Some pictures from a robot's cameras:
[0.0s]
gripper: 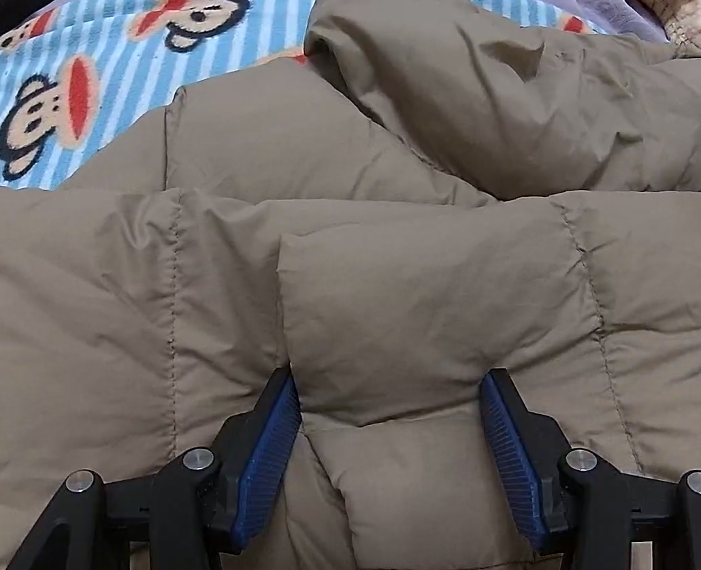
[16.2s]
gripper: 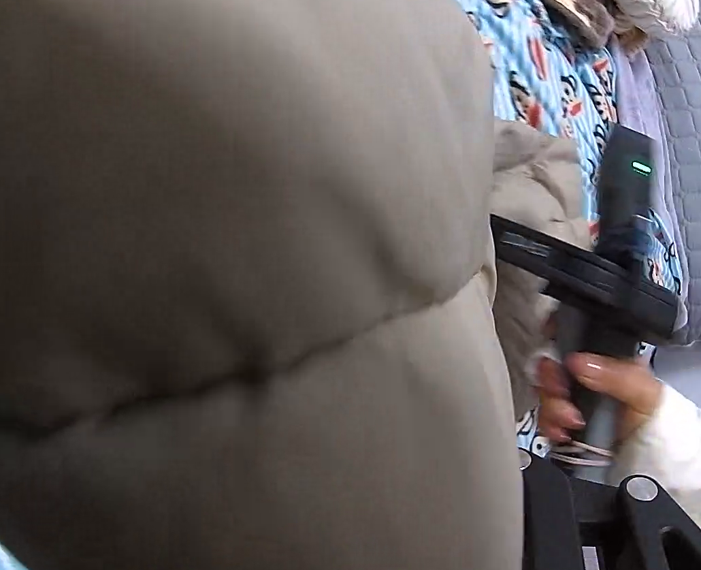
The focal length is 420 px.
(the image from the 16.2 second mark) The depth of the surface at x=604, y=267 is 180 millimeters.
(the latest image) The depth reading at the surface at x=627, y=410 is 178 millimeters.
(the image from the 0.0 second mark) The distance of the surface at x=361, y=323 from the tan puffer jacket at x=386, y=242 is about 21 millimeters.
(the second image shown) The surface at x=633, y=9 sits 502 millimeters from the camera.
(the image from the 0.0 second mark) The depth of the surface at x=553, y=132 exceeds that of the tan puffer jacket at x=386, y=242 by 29 millimeters.
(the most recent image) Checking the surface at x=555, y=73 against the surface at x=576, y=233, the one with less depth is the surface at x=576, y=233.
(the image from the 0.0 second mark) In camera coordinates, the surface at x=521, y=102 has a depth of 132 millimeters.
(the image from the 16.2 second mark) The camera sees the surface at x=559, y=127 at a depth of 496 millimeters.
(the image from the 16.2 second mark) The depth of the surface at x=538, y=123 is 467 millimeters.
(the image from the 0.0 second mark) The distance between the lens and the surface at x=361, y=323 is 99 millimeters.
